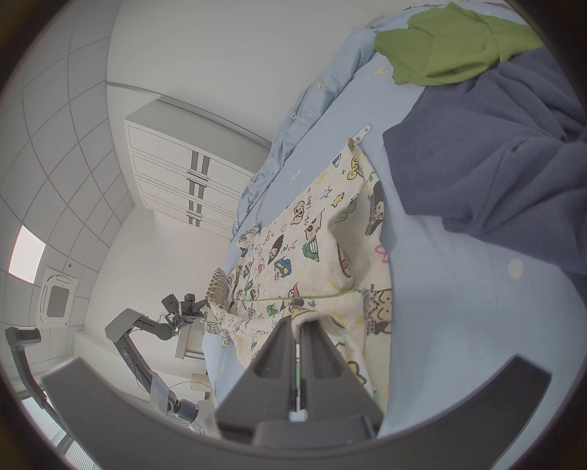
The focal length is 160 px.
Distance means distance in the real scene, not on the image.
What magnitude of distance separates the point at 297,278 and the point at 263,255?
0.594 ft

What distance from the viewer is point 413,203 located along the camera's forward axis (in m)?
0.100

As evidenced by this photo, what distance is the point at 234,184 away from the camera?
152.7 centimetres

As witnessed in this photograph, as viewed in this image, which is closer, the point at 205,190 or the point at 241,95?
the point at 241,95

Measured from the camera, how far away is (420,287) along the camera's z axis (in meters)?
0.087

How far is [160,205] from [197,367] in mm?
3127

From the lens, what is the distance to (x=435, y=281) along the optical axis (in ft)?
0.259

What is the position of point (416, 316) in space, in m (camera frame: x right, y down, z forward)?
(0.081, 0.053, 0.080)

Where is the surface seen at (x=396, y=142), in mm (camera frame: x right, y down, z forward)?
(108, -97, 133)

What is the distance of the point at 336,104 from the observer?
14.66 inches

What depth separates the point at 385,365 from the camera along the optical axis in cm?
8.0

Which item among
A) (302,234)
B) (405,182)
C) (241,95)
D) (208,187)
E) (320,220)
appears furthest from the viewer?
(208,187)

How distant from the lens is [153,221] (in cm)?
264.6

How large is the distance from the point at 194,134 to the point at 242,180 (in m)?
0.661

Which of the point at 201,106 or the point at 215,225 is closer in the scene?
the point at 201,106

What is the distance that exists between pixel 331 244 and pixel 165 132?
175.8 centimetres

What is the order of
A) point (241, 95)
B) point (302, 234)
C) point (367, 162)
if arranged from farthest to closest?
point (241, 95) → point (302, 234) → point (367, 162)

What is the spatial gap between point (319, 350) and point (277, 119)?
1.800 meters

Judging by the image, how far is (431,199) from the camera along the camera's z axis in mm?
80

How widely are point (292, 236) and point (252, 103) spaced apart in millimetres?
1641

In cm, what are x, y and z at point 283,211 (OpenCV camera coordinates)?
(-2.2, -5.2, 35.6)

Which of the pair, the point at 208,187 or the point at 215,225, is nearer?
the point at 208,187

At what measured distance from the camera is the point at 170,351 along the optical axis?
217.6 centimetres
